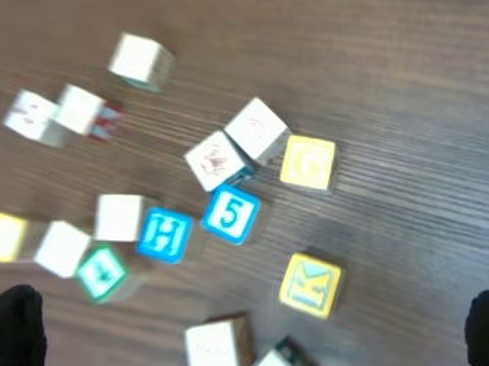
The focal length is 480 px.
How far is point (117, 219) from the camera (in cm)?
32.0
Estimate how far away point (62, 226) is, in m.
0.33
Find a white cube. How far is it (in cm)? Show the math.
Pixel: (259, 132)
Edges: (243, 150), (276, 116)
Size in pixels = √((276 − 243)² + (150 − 116)²) = 47 px
Physical size ≈ 3.0 cm
Depth = focal length × physical size / size in pixels = 480 × 3.0 / 47 = 30.6 cm
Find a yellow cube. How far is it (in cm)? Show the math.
Pixel: (310, 279)
Edges: (302, 310), (320, 260)
Size in pixels = √((320 − 302)² + (310 − 260)²) = 53 px
Physical size ≈ 3.0 cm
Depth = focal length × physical size / size in pixels = 480 × 3.0 / 53 = 27.2 cm
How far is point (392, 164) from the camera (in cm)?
31.2
